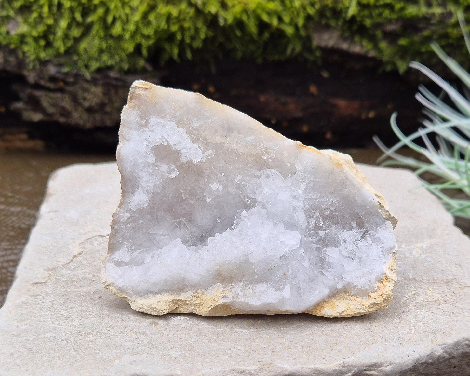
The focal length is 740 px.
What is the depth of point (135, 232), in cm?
25.4
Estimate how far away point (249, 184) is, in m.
0.252
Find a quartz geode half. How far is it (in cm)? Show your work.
Position in the image: (239, 217)
Edges: (119, 167), (394, 275)
Size in pixels = sqrt((394 - 119)^2 + (275 - 167)^2) = 295 px
Physical size ≈ 10.0 cm
Distance = focal length * physical size / size in pixels = 740 * 10.0 / 295 = 25.1 cm
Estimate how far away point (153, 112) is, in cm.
24.8
